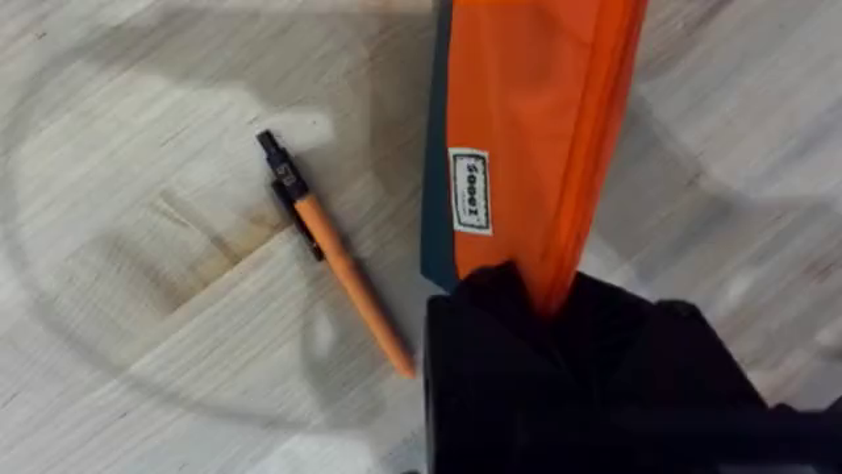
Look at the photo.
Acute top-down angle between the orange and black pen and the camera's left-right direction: 63 deg
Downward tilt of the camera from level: 70 deg
